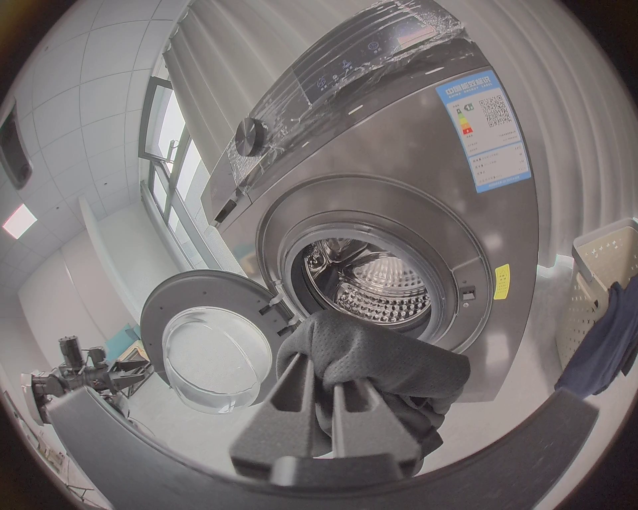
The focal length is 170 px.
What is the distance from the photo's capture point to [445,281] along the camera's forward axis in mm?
202

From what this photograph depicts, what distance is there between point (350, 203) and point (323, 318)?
173mm

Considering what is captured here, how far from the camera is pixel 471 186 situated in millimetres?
130

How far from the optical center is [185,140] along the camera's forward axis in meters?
1.36

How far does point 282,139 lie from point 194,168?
213.5cm

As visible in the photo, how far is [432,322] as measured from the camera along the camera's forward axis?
0.24 m

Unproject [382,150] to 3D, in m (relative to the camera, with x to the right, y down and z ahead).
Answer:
(0.066, -0.109, 0.157)

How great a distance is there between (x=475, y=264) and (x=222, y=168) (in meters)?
0.44

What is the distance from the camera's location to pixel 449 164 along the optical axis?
0.13m

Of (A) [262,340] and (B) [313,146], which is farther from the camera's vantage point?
(A) [262,340]

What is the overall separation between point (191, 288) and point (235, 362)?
223 mm

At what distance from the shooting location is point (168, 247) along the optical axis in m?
2.85

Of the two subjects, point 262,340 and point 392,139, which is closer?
point 392,139

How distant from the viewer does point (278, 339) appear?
41.1cm

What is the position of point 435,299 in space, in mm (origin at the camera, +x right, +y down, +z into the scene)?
(169, 65, 219)

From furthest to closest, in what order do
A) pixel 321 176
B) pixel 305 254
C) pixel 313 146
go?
pixel 305 254 > pixel 321 176 > pixel 313 146

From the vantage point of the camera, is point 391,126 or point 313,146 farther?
point 313,146

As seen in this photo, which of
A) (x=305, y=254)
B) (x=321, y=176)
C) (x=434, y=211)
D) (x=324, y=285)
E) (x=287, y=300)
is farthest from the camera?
(x=324, y=285)

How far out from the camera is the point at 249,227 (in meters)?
0.34

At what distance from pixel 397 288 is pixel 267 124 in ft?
1.95

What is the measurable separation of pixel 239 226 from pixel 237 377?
40.8 centimetres

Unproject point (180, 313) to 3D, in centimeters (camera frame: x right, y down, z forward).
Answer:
(-33.4, 14.2, 33.3)

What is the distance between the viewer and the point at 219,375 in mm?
379
